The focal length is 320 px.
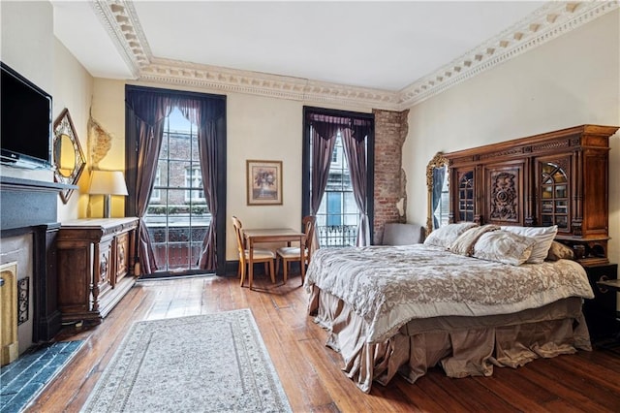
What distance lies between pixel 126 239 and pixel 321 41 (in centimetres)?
385

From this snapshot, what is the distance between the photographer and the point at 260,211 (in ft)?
18.2

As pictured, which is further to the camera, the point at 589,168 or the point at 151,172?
the point at 151,172

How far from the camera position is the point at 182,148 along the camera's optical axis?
17.3 ft

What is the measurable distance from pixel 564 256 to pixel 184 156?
204 inches

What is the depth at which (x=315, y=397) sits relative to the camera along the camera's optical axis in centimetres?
211

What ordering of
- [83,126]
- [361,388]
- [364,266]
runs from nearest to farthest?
[361,388] < [364,266] < [83,126]

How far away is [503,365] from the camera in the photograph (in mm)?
2514

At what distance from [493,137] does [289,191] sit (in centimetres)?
326

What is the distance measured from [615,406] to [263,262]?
4.23 metres

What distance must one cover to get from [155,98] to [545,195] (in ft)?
17.9

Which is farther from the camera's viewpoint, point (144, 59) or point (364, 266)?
point (144, 59)

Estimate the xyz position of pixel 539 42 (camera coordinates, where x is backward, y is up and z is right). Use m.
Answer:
(-3.79, 1.94, 2.71)

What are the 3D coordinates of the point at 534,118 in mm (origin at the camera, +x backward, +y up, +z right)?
(-3889, 1064, 2722)

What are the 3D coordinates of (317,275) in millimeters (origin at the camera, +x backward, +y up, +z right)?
(-3393, -734, 77)

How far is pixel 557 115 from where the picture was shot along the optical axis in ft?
11.9

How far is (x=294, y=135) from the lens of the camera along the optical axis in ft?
18.9

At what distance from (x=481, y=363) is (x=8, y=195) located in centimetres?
377

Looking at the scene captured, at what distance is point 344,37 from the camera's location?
4082 mm

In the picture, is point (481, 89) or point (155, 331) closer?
point (155, 331)

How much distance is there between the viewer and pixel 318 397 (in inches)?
82.6

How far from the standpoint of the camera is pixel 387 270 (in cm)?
263

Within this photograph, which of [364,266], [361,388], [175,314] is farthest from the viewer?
[175,314]
